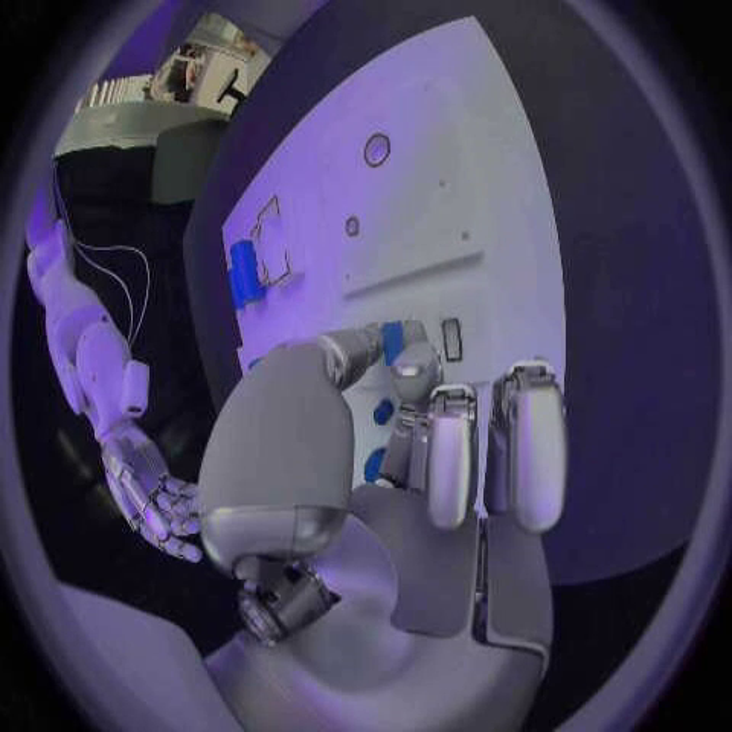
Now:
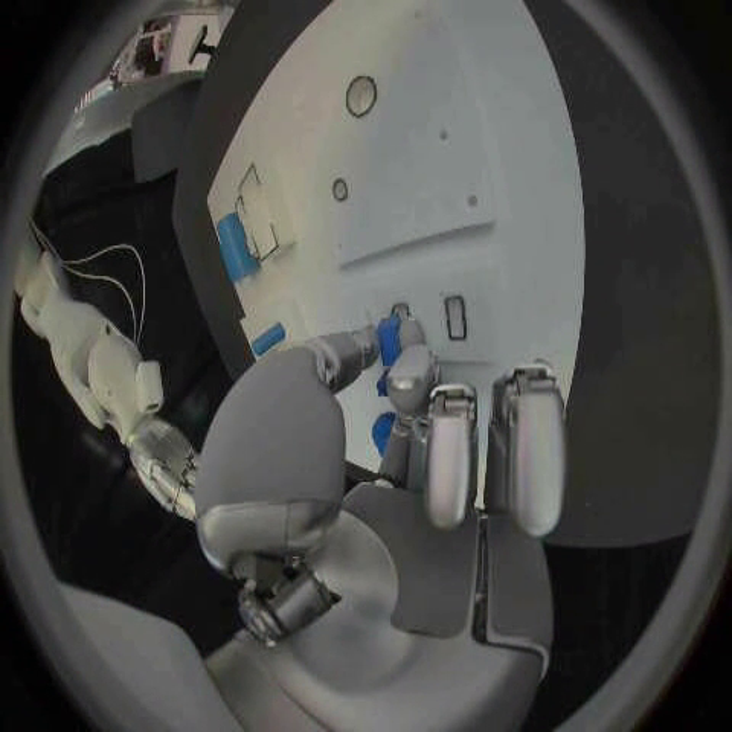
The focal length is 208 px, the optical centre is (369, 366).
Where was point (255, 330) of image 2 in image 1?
[251, 357]
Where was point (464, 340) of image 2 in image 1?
[459, 361]
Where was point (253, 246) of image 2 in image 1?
[264, 272]
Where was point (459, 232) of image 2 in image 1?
[454, 263]
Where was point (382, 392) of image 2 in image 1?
[377, 421]
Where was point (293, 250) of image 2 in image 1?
[302, 280]
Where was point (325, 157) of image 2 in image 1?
[342, 197]
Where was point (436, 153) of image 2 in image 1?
[437, 197]
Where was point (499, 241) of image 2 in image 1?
[488, 269]
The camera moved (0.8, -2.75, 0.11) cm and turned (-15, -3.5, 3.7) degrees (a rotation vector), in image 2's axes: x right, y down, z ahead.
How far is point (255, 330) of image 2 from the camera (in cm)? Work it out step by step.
Match in image 1: (251, 357)
Lens distortion: too large to triangulate
Depth by eye ≈ 28.0 cm
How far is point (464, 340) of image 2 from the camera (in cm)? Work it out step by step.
Match in image 1: (459, 361)
Lens distortion: small
With the camera's turn undone = (459, 361) rotated by (15, 3.5, -3.7) degrees = (477, 297)
Shift in y = 297 - 340 = -43 px
Pixels from centre = 297 - 366 = -69 px
Depth = (focal length * move down - pixels from centre * move ahead) / shift = (208 * (-2.75) - (-69) * 0.11) / (-43) = (-572 - (-7.59)) / (-43) = -564.41 / (-43) = 13.1 cm
